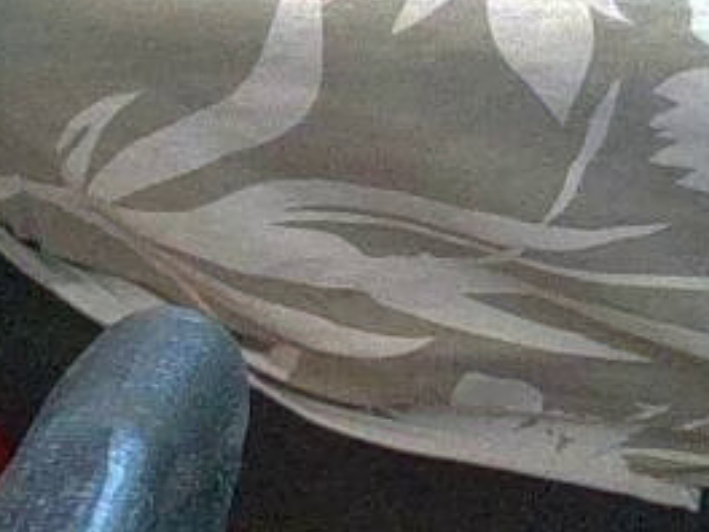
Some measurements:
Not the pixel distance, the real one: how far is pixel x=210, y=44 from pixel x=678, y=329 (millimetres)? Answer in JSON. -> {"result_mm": 149}
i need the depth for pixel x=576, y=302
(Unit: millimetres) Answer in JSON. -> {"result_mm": 310}
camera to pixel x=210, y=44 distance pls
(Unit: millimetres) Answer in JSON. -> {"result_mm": 284}
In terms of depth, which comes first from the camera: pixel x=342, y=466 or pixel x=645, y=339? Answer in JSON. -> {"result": "pixel x=645, y=339"}
